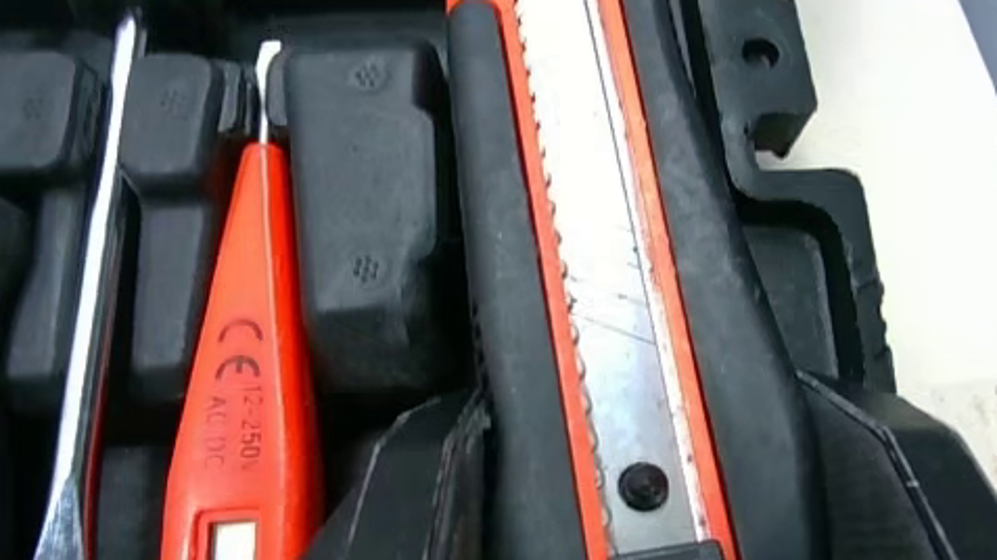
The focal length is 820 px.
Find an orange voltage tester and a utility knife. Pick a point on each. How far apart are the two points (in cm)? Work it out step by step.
Orange voltage tester: at (241, 464), depth ≈ 9.1 cm
Utility knife: at (636, 400), depth ≈ 9.0 cm
Offset across the image ≈ 4.5 cm
Depth offset = 9.1 - 9.0 = 0.1 cm
Total distance = √(offset across the image² + depth offset²) = √(4.5² + 0.1²) = 4.5 cm
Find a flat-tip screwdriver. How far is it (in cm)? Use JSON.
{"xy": [82, 425], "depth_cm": 9.7}
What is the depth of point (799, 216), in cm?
11.2
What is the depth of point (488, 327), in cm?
9.4
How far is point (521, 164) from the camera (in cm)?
10.0
